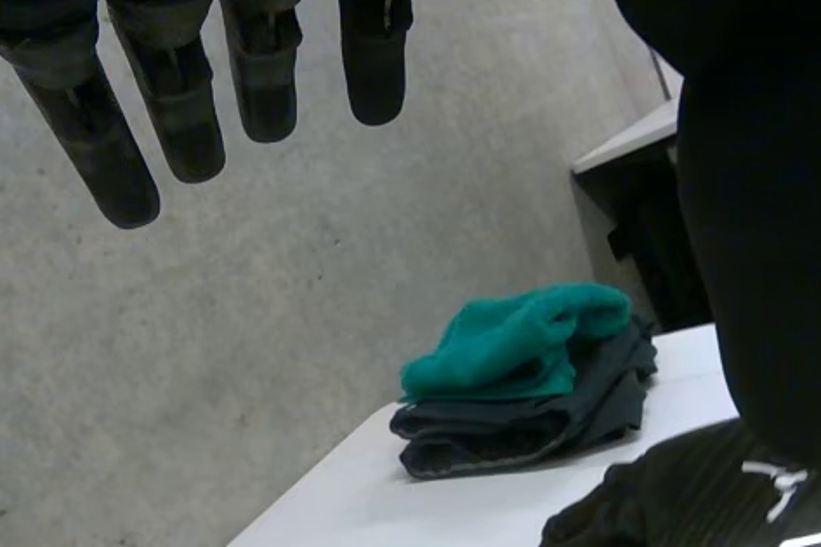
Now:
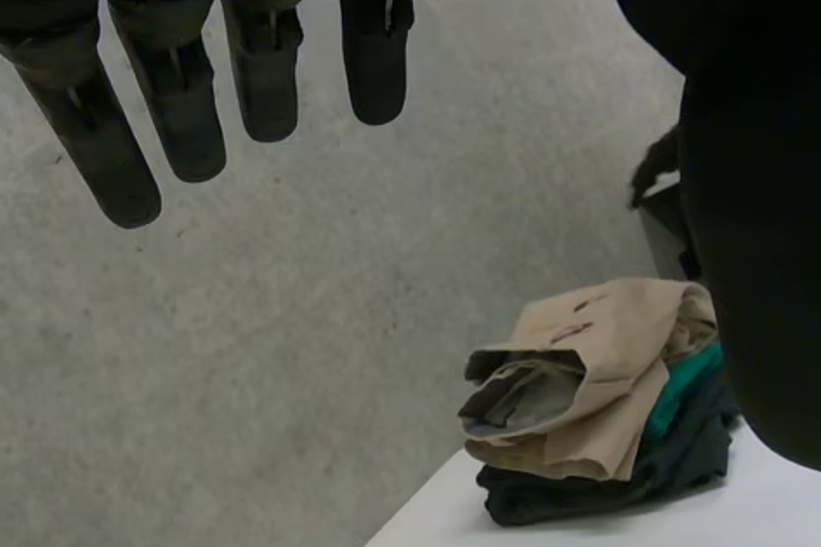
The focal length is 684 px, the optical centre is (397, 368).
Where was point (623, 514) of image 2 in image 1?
[537, 467]
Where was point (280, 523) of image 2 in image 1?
[187, 473]
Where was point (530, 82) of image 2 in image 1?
[472, 44]
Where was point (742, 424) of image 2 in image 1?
[658, 383]
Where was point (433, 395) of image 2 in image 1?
[355, 351]
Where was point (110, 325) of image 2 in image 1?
[4, 250]
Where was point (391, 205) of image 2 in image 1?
[322, 153]
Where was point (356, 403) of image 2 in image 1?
[275, 354]
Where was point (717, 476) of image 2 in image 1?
[631, 430]
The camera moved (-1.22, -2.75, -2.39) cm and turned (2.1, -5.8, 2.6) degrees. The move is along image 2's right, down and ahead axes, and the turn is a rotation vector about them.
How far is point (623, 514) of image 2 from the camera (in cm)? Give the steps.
Match in image 1: (537, 467)
Lens distortion: small
Without the rotation = (537, 467) rotated by (-2.1, 5.8, -2.6) degrees = (617, 487)
Shift in y = 487 − 514 = -27 px
Pixels from centre = 487 − 368 = 119 px
Depth = (focal length × move down − pixels from centre × move ahead) ÷ shift = (684 × (-2.75) − 119 × (-2.39)) ÷ (-27) = (-1881 − (-284.41)) ÷ (-27) = -1596.59 ÷ (-27) = 59.1 cm
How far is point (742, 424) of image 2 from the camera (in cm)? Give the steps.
Match in image 1: (658, 383)
Lens distortion: small
Without the rotation = (658, 383) rotated by (-2.1, 5.8, -2.6) degrees = (742, 395)
Shift in y = 395 − 424 = -29 px
Pixels from centre = 395 − 368 = 27 px
Depth = (focal length × move down − pixels from centre × move ahead) ÷ shift = (684 × (-2.75) − 27 × (-2.39)) ÷ (-29) = (-1881 − (-64.53)) ÷ (-29) = -1816.47 ÷ (-29) = 62.6 cm
